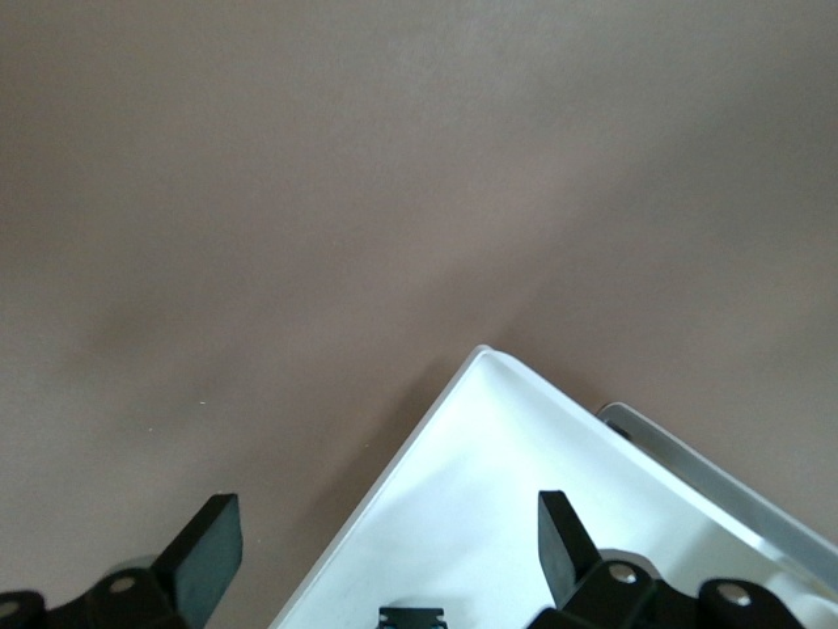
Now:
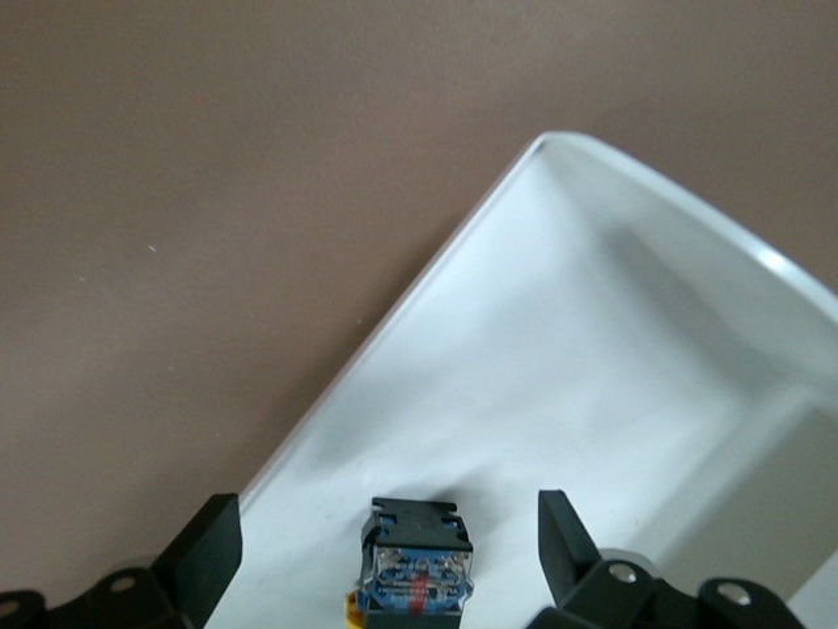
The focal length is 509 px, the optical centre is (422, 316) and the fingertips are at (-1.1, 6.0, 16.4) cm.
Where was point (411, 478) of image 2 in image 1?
[408, 592]
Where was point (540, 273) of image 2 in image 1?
[492, 446]
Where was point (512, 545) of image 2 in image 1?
out of view
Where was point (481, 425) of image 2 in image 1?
[458, 552]
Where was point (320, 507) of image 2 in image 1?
[340, 616]
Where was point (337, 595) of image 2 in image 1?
out of view
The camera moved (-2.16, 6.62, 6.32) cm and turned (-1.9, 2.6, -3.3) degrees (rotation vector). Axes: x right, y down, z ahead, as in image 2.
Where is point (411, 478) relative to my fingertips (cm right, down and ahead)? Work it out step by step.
Same point in image 1: (408, 592)
Lens distortion: small
Corrected for the turn = (408, 592) rotated by (1.9, -2.6, 3.3) degrees = (370, 569)
Shift in y = 569 − 478 = 91 px
Pixels from centre = 569 − 316 = 253 px
Depth = (focal length × move down − pixels from centre × move ahead) / shift = (509 × 6.62 − 253 × 6.32) / 91 = (3369.58 − 1598.96) / 91 = 1770.62 / 91 = 19.5 cm
Right of the camera = (x − centre x) × depth / focal length = (411 − 422) × 19.5 / 509 = -0.4 cm
Down from the camera = (y − centre y) × depth / focal length = (478 − 316) × 19.5 / 509 = 6.2 cm
Offset = (right, down, depth) − fingertips = (-0.4, 6.2, 19.5) − (-1.1, 6.0, 16.4) = (0.7, 0.2, 3.1) cm
Between the fingers? no
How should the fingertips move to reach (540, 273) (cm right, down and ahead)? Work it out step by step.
Same point in image 1: (492, 446)
Lens distortion: small
Corrected for the turn = (492, 446) rotated by (1.9, -2.6, 3.3) degrees = (461, 431)
Shift in y = 431 − 273 = 158 px
Pixels from centre = 431 − 316 = 115 px
Depth = (focal length × move down − pixels from centre × move ahead) / shift = (509 × 6.62 − 115 × 6.32) / 158 = (3369.58 − 726.8) / 158 = 2642.78 / 158 = 16.7 cm
Right of the camera = (x − centre x) × depth / focal length = (540 − 422) × 16.7 / 509 = 3.9 cm
Down from the camera = (y − centre y) × depth / focal length = (273 − 316) × 16.7 / 509 = -1.4 cm
Offset = (right, down, depth) − fingertips = (3.9, -1.4, 16.7) − (-1.1, 6.0, 16.4) = (5.0, -7.4, 0.3) cm
Between the fingers? no
